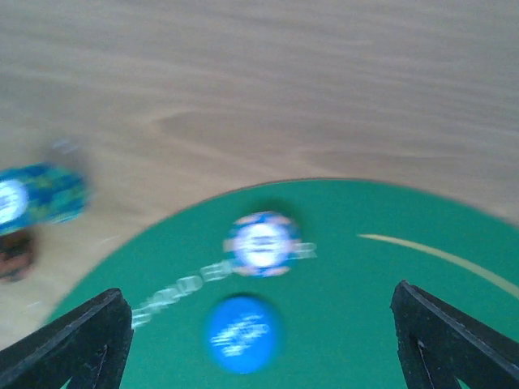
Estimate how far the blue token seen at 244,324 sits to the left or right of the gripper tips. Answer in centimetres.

1.1 centimeters to the left

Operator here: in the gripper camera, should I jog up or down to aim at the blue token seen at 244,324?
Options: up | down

down

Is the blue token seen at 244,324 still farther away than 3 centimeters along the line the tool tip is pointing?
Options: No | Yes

Yes

